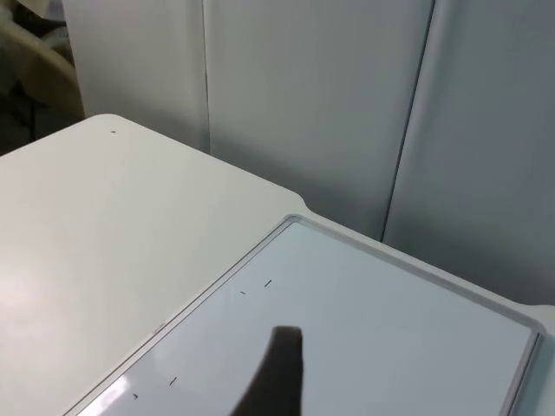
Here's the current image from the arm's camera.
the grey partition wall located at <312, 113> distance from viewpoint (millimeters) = 860
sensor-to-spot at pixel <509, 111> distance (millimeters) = 660
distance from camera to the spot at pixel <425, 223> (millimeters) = 825
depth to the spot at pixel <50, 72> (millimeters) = 1771
